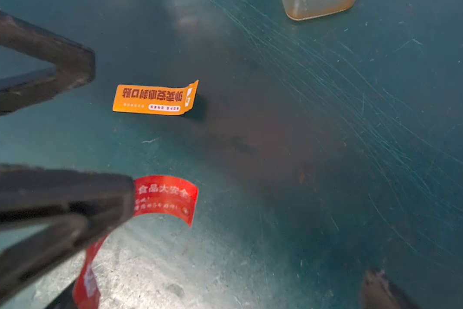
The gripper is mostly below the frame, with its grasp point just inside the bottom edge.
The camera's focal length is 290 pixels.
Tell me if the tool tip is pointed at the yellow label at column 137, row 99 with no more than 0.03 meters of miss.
No

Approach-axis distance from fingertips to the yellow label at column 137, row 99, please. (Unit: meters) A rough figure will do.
About 0.15 meters.

